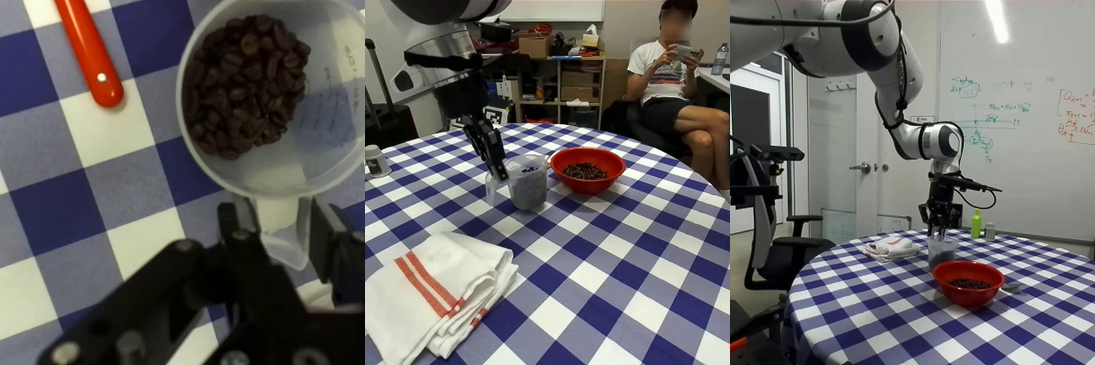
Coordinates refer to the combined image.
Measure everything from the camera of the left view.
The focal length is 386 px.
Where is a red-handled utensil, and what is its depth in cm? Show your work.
Pixel: (88, 48)
Edge pixels: (73, 50), (101, 38)
Apparent size = √((101 - 73)² + (50 - 38)²) = 30 px
True size ≈ 1.7 cm
Distance from the camera = focal length × true size / apparent size = 386 × 1.7 / 30 = 21.9 cm
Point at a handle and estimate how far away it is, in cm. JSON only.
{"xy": [280, 217], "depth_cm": 26.0}
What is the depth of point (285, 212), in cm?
26.0
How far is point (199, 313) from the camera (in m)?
0.123
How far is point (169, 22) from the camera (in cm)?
23.0
